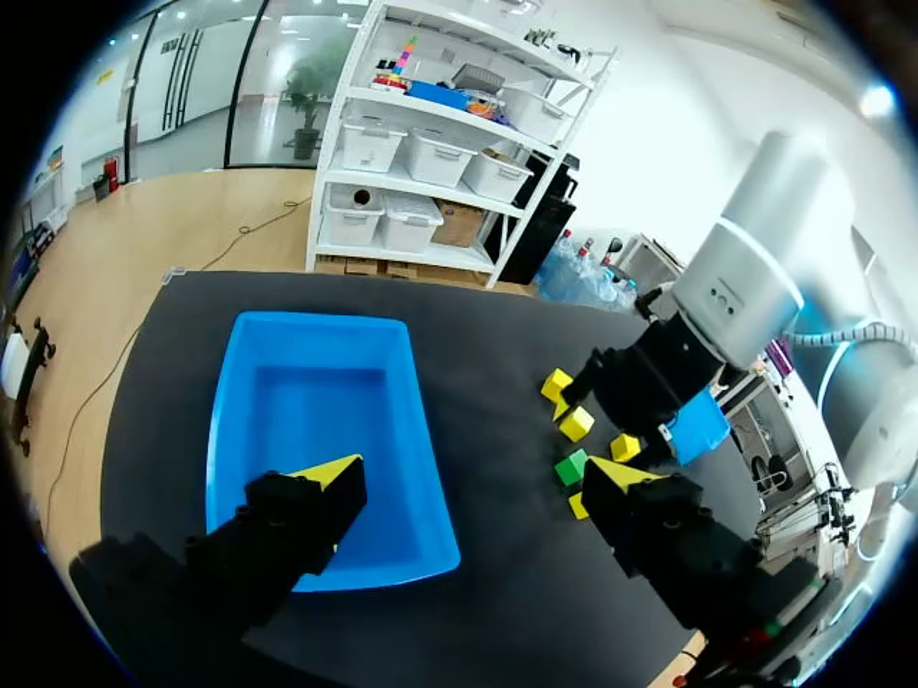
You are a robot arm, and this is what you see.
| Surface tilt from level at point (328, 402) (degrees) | 1 |
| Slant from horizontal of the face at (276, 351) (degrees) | 87 |
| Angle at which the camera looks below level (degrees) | 42 |
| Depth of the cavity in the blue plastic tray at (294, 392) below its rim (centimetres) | 6.2 |
